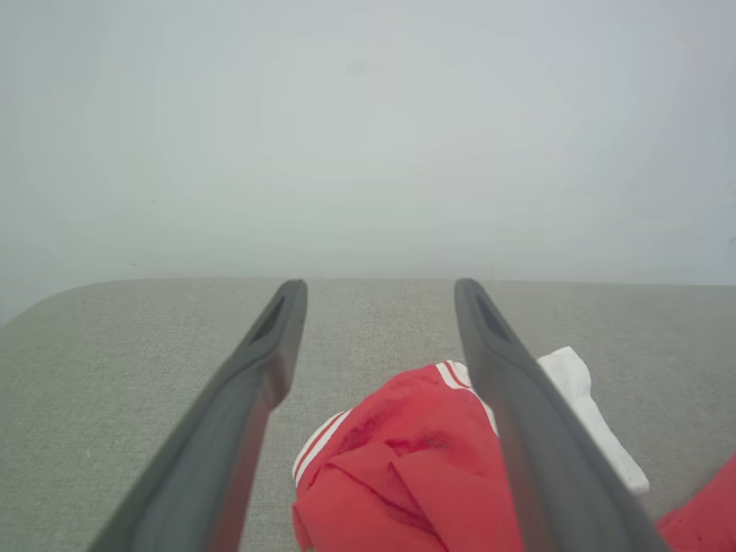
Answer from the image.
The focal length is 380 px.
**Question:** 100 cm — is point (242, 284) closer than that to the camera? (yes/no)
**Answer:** Yes.

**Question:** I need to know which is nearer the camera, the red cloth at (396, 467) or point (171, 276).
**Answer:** The red cloth at (396, 467).

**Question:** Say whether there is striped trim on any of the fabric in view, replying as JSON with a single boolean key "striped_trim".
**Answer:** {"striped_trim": true}

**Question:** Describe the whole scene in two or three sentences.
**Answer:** A red piece of fabric with white-and-red striped trim lies crumpled on a grey textured surface, with a white item beside it and more red fabric at the right edge. Two grey gripper fingers reach in from the bottom of the view. Behind the surface is a plain pale background.

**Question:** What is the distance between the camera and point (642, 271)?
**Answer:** 68.3 cm.

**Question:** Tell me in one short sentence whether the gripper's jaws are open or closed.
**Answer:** The gripper's jaws are open.

